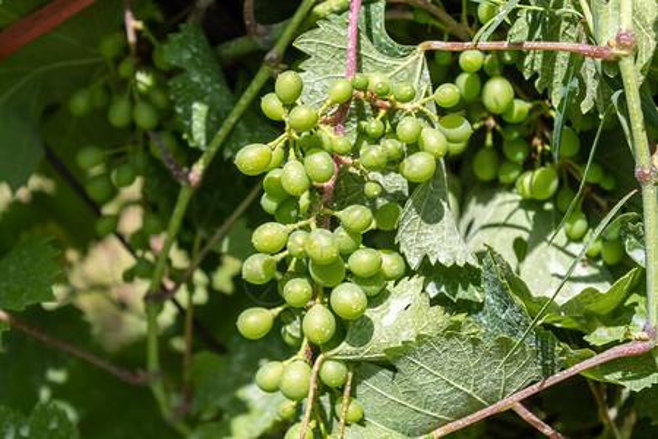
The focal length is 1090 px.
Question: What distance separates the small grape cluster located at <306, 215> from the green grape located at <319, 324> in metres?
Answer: The distance is about 0.04 metres.

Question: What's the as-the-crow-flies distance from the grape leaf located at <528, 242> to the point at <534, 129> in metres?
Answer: About 0.04 metres apart.

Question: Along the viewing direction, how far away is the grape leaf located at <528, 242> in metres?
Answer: I'd say 0.42 metres.

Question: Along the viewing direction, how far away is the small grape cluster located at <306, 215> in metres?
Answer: Depth: 0.36 metres.

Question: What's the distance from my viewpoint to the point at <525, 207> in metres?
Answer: It's about 0.42 metres away.

